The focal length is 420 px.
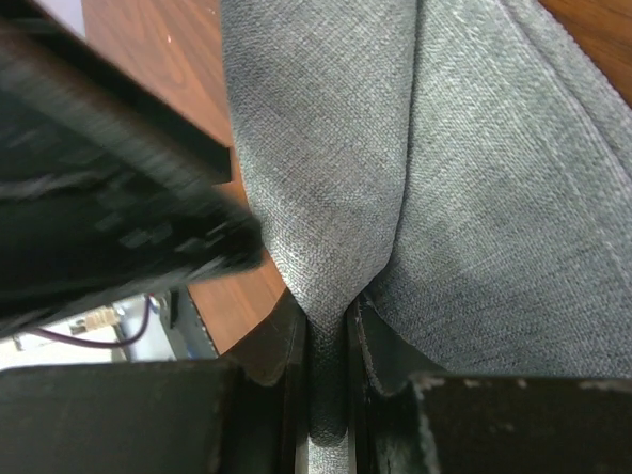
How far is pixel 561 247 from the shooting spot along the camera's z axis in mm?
89

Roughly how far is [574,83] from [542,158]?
0.016m

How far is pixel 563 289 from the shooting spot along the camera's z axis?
9.0 centimetres

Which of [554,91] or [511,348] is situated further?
[511,348]

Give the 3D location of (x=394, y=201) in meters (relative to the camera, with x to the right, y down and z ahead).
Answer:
(0.022, -0.010, 0.119)

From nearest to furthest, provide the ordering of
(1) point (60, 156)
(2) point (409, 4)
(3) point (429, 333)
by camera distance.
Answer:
(1) point (60, 156) → (2) point (409, 4) → (3) point (429, 333)

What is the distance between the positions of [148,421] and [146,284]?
57 mm

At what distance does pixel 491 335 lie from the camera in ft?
0.355

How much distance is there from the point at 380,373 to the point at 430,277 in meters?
0.057

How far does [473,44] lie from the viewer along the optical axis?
0.096 meters

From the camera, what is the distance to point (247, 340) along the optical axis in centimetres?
9.2

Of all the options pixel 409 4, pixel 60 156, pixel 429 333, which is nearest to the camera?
pixel 60 156

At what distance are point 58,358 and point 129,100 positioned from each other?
724mm

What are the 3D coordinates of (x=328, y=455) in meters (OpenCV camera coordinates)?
(0.004, 0.063, 0.119)

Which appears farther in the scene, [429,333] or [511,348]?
[429,333]

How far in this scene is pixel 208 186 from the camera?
8.2 cm

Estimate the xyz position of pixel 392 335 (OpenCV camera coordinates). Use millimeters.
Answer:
(17, 22, 93)

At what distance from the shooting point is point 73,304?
0.078 m

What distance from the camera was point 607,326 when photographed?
3.29 inches

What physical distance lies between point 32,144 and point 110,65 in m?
0.074

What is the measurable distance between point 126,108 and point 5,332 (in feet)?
0.281

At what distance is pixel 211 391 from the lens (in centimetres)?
3.7

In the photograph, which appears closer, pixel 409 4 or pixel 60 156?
pixel 60 156
